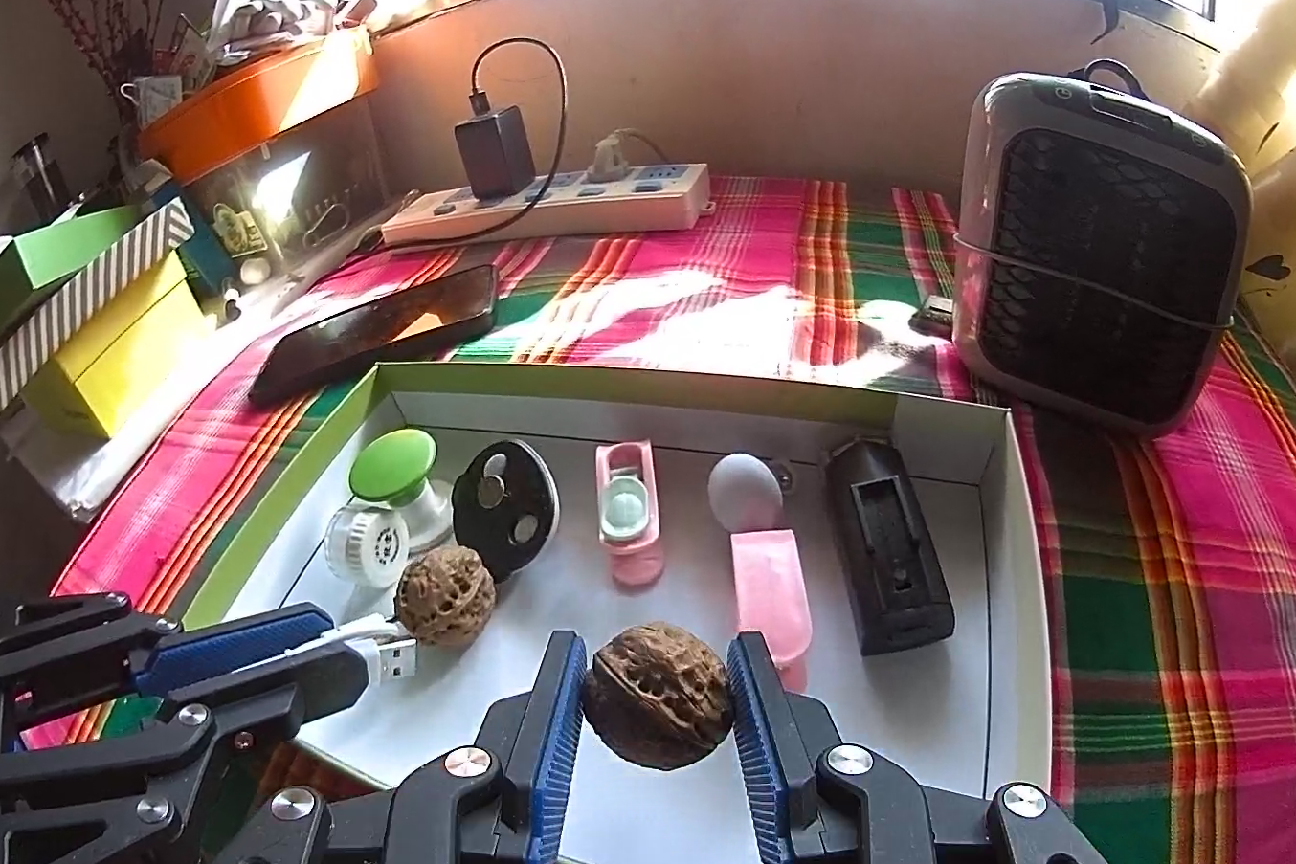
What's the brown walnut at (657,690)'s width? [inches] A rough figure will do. 1 in
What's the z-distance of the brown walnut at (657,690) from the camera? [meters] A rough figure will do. 0.10 m
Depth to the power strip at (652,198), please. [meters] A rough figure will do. 0.34 m
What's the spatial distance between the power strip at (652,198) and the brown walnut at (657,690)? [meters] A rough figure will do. 0.33 m
